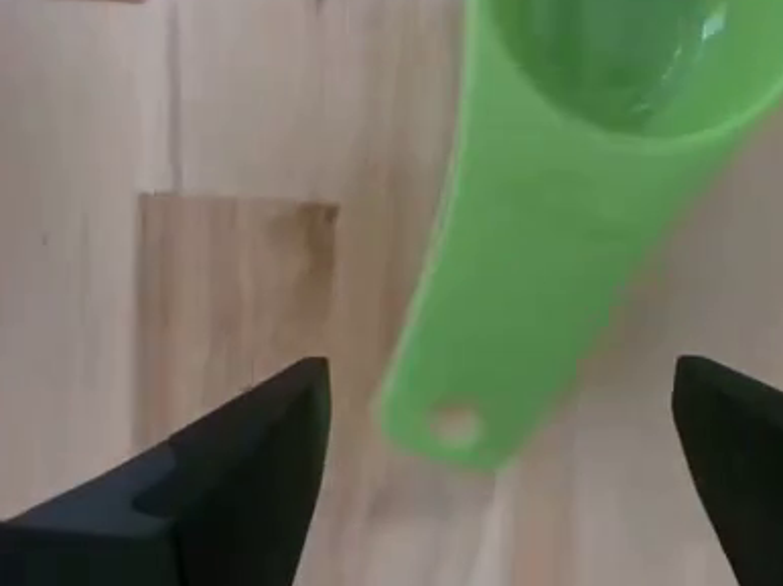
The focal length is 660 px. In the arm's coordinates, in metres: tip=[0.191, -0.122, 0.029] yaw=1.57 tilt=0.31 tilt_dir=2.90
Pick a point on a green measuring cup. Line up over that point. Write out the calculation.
Green measuring cup: at (611, 147)
Going straight down, the gripper lands at: (495, 369)
Gap right in the picture ≈ 0.016 m
Gap up in the picture ≈ 0.040 m
Picture right, in the arm's axes = (cos(yaw), sin(yaw)) = (cos(1.57), sin(1.57)) = (0.001, 1.000)
Picture up, in the arm's axes = (-sin(yaw), cos(yaw)) = (-1.000, 0.001)
Move = gap right * picture right + gap up * picture up = 0.016 * (0.001, 1.000) + 0.040 * (-1.000, 0.001) = (-0.040, 0.016) m
Goal = tip + move = (0.191, -0.122) + (-0.040, 0.016) = (0.151, -0.106) m
Length of the move = sqrt((-0.040)^2 + 0.016^2) = 0.043 m
Lined up to begin with (within 0.02 m)? 0.043 >= 0.02, so no
